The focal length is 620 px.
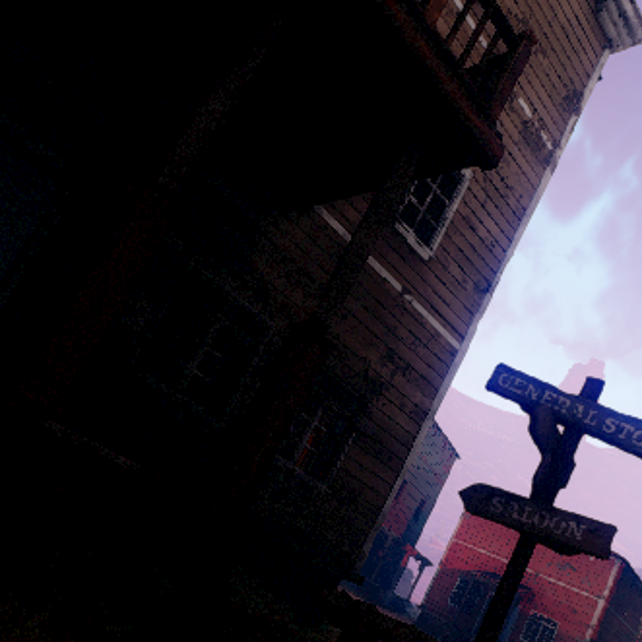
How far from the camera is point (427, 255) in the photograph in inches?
384

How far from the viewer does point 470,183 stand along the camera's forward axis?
10.4 m

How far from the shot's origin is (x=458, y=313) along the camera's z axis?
405 inches

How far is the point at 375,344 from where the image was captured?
9248 mm

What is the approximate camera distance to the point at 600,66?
12314 mm

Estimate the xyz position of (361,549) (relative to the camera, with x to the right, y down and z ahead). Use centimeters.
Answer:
(63, 353, 910)

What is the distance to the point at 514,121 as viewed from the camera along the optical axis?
35.9ft

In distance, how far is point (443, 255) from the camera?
10040 millimetres

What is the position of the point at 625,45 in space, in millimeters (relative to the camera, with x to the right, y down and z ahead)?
(5554, -4892, 12531)

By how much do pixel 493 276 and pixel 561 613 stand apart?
23.3m

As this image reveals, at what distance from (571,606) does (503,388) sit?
27.1 meters

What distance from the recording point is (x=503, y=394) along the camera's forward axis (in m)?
5.41

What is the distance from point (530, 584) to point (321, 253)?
26400mm

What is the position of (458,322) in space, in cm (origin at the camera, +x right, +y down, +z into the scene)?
(223, 10, 1030)

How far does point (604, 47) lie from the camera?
12400mm

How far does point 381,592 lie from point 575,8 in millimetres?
28831

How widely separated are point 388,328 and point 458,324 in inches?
60.5
